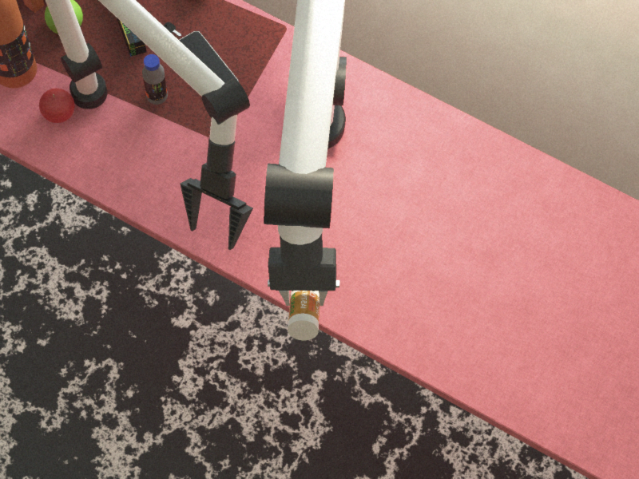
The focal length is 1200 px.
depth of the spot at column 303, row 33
about 1.82 metres
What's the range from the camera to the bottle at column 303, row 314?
about 1.95 metres
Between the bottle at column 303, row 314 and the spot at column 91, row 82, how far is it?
about 0.73 metres
